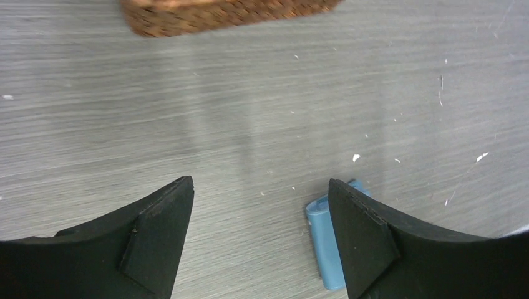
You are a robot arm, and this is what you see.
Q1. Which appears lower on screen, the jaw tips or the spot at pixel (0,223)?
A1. the spot at pixel (0,223)

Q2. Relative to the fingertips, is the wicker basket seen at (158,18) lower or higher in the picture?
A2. higher

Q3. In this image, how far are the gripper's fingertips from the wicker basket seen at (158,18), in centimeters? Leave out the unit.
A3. 11.4

